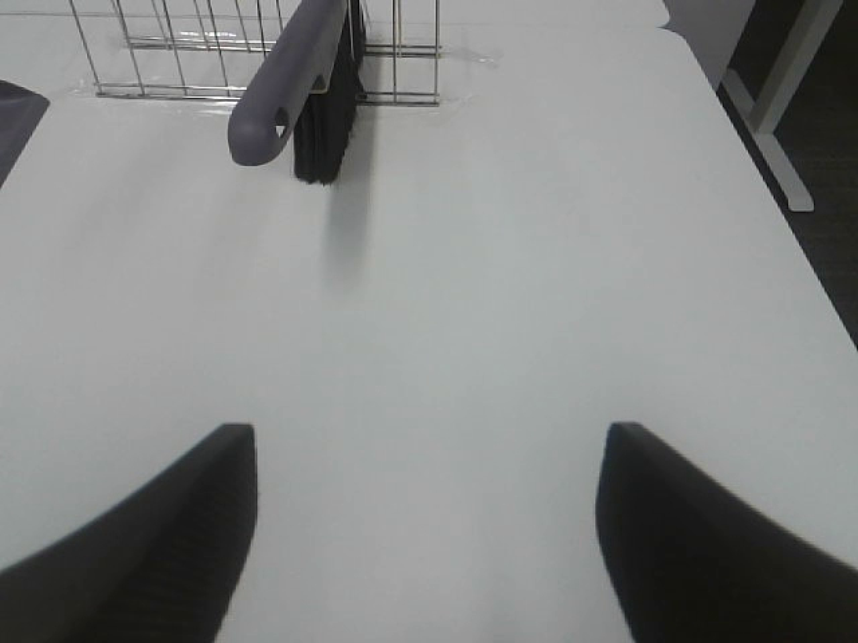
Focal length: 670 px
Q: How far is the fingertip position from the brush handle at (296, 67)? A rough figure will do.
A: My estimate: 0.31 m.
